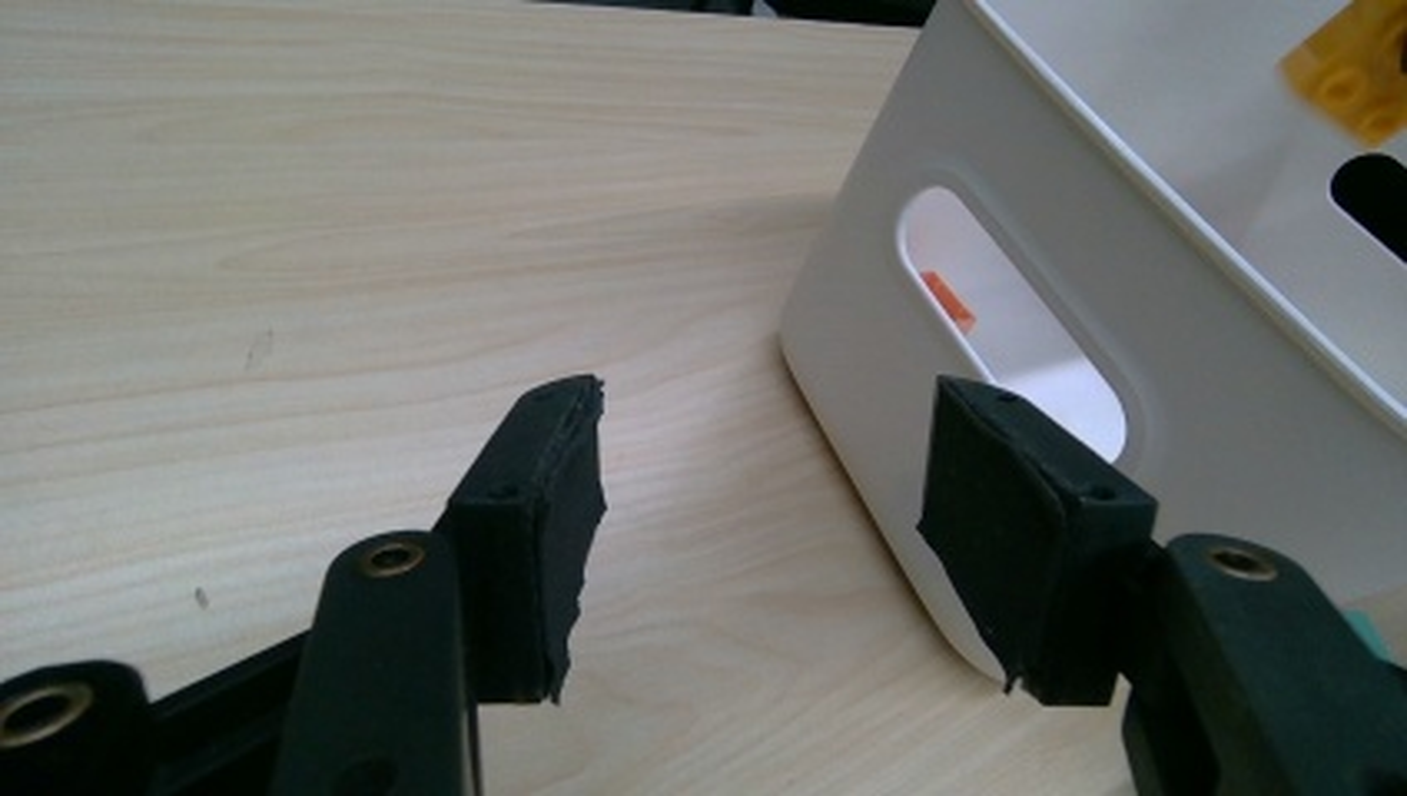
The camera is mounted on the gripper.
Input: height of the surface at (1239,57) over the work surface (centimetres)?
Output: roughly 12.0 cm
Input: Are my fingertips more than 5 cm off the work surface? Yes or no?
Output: yes
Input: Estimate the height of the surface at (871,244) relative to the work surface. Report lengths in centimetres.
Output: roughly 8.0 cm
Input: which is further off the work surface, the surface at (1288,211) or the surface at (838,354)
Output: the surface at (1288,211)
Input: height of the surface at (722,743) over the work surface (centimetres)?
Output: roughly 0.0 cm
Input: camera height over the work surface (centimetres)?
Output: roughly 20.7 cm
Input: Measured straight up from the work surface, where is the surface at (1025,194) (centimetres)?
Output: roughly 12.7 cm
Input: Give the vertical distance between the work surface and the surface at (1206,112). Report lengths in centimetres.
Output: roughly 9.6 cm
